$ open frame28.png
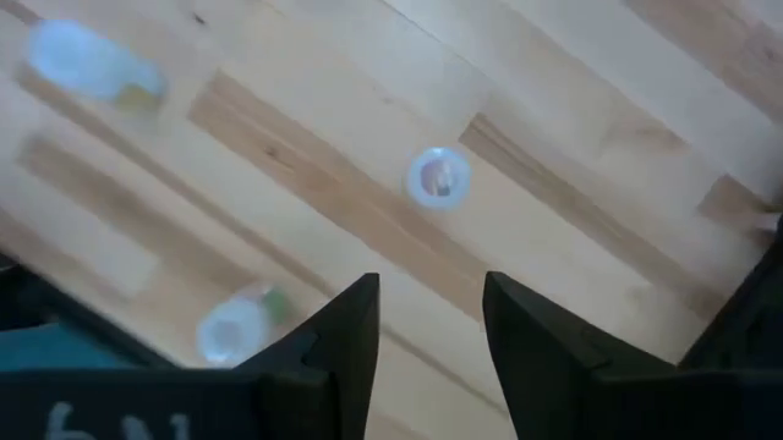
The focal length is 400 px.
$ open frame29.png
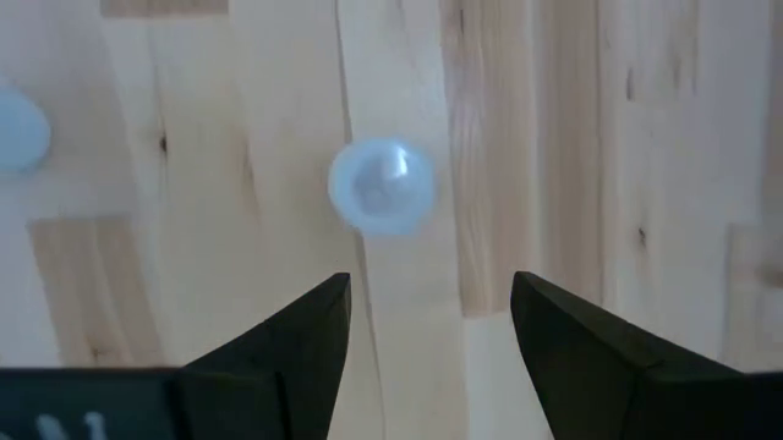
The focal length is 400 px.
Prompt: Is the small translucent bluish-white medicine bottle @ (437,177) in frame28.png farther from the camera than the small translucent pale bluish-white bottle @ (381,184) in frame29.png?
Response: Yes

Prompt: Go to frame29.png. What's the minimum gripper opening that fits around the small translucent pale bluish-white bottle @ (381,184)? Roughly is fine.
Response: 3 cm

